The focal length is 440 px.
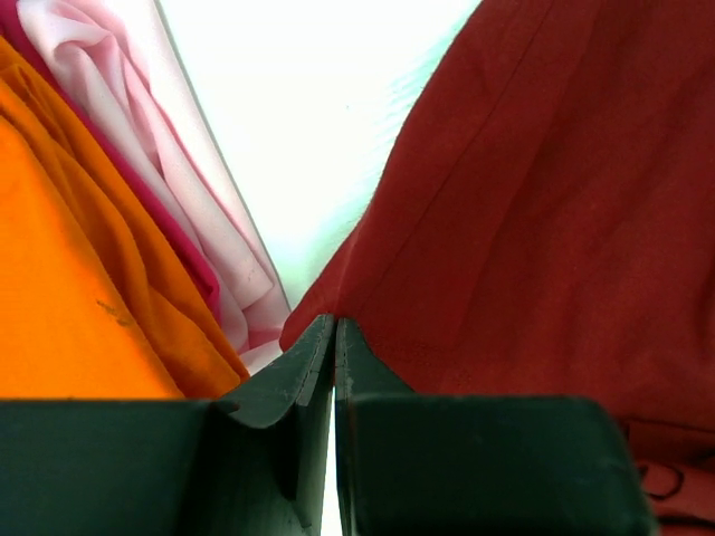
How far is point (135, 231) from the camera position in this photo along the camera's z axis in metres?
0.169

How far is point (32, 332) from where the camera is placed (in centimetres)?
17.3

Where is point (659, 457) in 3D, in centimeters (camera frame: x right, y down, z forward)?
(13.5, 8.0, 19.0)

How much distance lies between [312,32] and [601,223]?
139mm

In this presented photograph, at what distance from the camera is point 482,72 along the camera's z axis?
0.153 metres

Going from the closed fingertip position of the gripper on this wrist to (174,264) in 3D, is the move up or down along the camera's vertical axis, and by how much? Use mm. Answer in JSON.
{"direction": "up", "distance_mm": 21}

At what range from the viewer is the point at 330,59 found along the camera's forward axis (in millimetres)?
177

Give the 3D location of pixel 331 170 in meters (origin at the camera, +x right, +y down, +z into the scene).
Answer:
(-0.009, -0.046, 0.193)

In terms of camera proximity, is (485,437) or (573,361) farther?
(573,361)

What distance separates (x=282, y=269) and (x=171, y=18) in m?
0.119

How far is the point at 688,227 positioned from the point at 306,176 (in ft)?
0.513

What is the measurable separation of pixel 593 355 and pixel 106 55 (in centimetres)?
24.3

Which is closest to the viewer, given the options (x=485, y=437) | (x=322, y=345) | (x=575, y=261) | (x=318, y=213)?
(x=485, y=437)

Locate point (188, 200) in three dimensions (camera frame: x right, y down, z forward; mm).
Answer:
(-73, -33, 194)

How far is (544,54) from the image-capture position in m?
0.153

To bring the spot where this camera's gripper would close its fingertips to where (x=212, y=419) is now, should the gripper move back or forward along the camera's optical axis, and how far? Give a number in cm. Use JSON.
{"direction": "back", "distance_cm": 11.5}

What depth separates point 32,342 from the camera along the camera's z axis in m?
0.175

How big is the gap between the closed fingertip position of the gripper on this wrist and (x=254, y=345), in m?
0.080

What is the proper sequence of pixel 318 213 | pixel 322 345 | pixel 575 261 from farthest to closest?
pixel 318 213, pixel 575 261, pixel 322 345

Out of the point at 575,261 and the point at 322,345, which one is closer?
the point at 322,345

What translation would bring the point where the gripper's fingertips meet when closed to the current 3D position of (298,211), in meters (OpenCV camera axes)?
(-0.020, -0.046, 0.054)

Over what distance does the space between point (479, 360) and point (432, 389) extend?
2.5 cm

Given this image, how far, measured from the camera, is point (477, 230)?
17.5cm

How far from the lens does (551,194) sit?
0.174 metres

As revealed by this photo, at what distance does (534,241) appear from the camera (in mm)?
181

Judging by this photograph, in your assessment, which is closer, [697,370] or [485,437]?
[485,437]

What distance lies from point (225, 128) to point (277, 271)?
71mm
